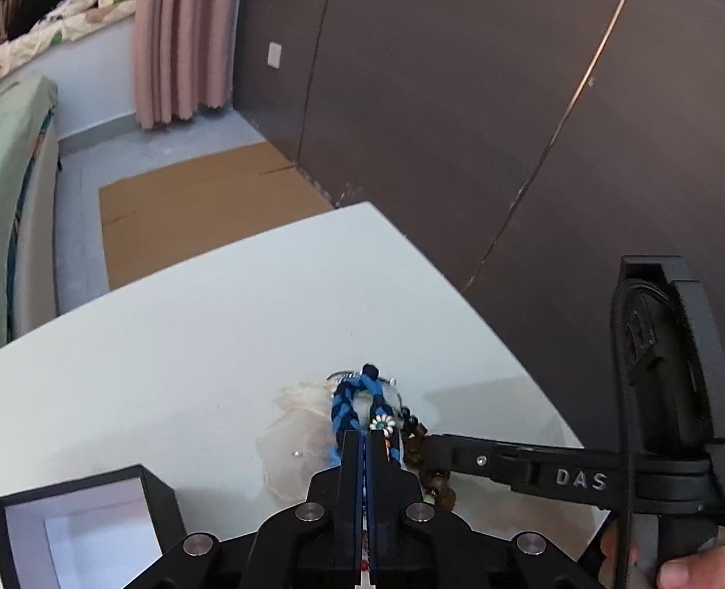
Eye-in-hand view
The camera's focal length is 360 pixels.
Depth difference? the surface at <571, 372> vs. the dark wall located at <533, 87>. Tell me briefly. My estimate is 10.9 cm.
The surface at <507, 97> or the white table located at <182, 326>, farther from camera? Tell me briefly. The surface at <507, 97> is more distant.
Does the surface at <309, 168> lie beyond 300 cm of the camera? Answer yes or no. no
